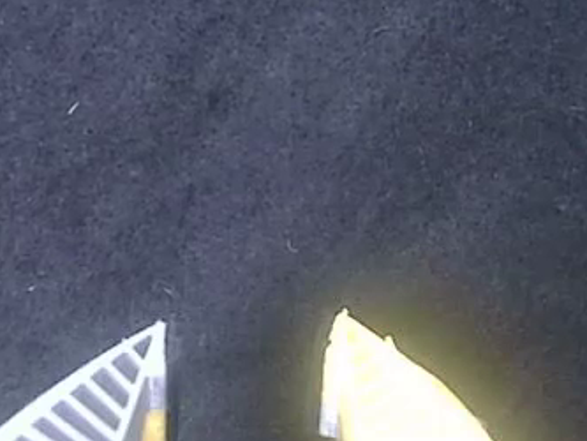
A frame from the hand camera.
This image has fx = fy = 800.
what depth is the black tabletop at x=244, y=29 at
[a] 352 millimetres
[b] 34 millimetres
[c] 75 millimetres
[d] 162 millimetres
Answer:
d
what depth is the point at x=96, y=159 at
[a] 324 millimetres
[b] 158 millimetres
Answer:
b
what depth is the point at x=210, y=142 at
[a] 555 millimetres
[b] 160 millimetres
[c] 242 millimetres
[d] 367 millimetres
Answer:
b
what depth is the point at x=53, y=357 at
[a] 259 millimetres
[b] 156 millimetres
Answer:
b
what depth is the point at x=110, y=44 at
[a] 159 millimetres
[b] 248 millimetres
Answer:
a
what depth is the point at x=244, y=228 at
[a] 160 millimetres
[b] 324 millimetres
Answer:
a
